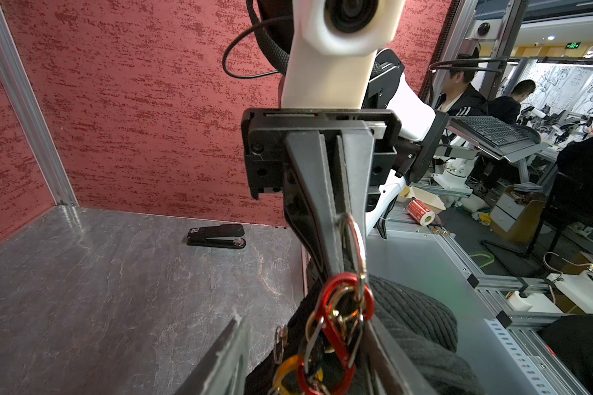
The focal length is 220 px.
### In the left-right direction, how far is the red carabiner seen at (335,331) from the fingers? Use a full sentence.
Centering the tool tip on the red carabiner seen at (335,331) calls for a sideways translation of 1.2 cm to the right.

